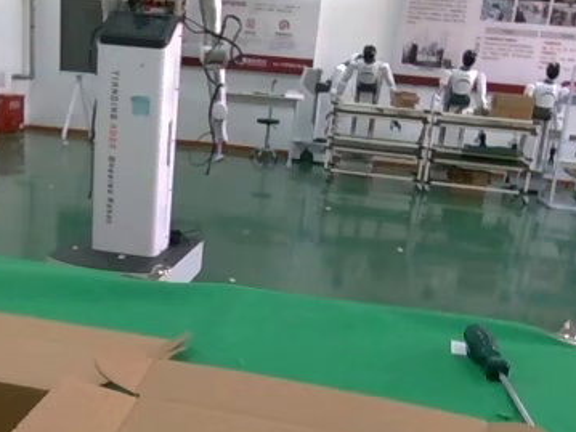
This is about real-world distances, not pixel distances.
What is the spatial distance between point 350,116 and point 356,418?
5.991 m

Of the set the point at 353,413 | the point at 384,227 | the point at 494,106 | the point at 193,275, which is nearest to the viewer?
the point at 353,413

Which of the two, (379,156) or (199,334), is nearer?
(199,334)

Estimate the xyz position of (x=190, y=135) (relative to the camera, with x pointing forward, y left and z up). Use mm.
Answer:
(5985, 931, 752)

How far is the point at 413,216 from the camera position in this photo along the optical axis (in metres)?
4.978

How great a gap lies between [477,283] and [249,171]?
2992 mm

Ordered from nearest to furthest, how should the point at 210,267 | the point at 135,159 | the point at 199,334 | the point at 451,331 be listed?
the point at 199,334 < the point at 451,331 < the point at 135,159 < the point at 210,267

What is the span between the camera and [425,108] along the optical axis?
6.279 metres

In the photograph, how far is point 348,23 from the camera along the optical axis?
6.368m

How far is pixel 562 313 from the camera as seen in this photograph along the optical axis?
324.4 centimetres

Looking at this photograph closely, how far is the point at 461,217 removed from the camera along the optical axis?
5.146 meters

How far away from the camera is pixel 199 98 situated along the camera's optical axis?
5.931 metres

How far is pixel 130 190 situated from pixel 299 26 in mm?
4316

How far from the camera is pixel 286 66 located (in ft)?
21.213

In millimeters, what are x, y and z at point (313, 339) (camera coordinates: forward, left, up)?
(688, -28, -136)

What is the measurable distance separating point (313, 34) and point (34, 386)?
628.5 cm

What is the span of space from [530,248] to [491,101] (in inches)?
84.46

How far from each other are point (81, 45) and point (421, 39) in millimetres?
3330

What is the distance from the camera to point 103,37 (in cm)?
242.7

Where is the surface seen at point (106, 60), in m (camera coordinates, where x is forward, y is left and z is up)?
(2.438, 0.702, 0.599)

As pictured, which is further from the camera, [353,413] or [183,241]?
[183,241]

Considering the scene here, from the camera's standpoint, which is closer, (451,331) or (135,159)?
(451,331)

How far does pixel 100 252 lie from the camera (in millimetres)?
2553
